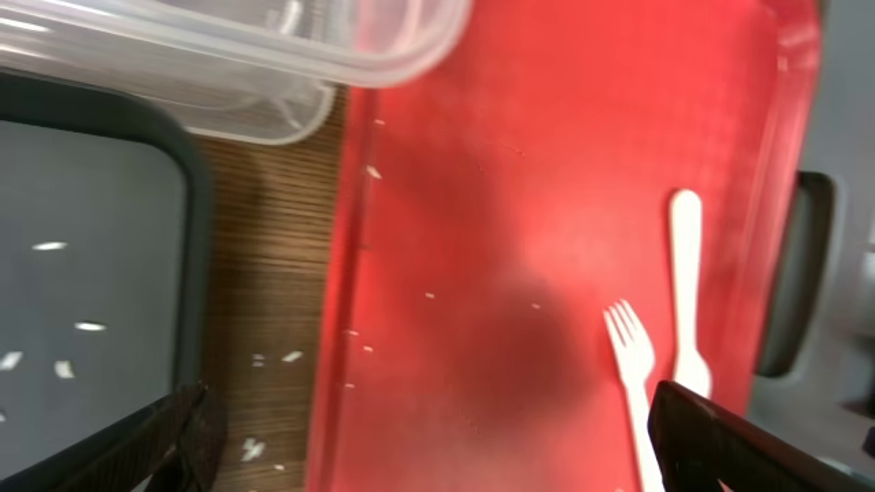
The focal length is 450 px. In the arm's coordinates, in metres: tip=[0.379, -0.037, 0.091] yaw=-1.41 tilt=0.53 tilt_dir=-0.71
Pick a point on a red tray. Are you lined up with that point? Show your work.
Red tray: at (596, 104)
Going straight down, the gripper lands at: (337, 299)
Error right in the picture ~ 0.136 m
Error up in the picture ~ 0.090 m
Picture right, in the arm's axes = (cos(yaw), sin(yaw)) = (cos(-1.41), sin(-1.41)) = (0.160, -0.987)
Picture up, in the arm's axes = (-sin(yaw), cos(yaw)) = (0.987, 0.160)
Move = error right * picture right + error up * picture up = 0.136 * (0.160, -0.987) + 0.090 * (0.987, 0.160) = (0.111, -0.120) m
New position = tip + move = (0.379, -0.037) + (0.111, -0.120) = (0.490, -0.157) m
Length of the move = sqrt(0.111**2 + (-0.120)**2) = 0.163 m
Lined up (within 0.02 m)? 0.163 >= 0.02, so no
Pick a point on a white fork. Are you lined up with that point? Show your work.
White fork: at (630, 340)
Going straight down, the gripper lands at: (337, 299)
Error right in the picture ~ 0.170 m
Error up in the picture ~ -0.041 m
Picture right, in the arm's axes = (cos(yaw), sin(yaw)) = (cos(-1.41), sin(-1.41)) = (0.160, -0.987)
Picture up, in the arm's axes = (-sin(yaw), cos(yaw)) = (0.987, 0.160)
Move = error right * picture right + error up * picture up = 0.170 * (0.160, -0.987) + (-0.041) * (0.987, 0.160) = (-0.013, -0.174) m
New position = tip + move = (0.379, -0.037) + (-0.013, -0.174) = (0.366, -0.211) m
Length of the move = sqrt((-0.013)**2 + (-0.174)**2) = 0.174 m
Lined up (within 0.02 m)? 0.174 >= 0.02, so no
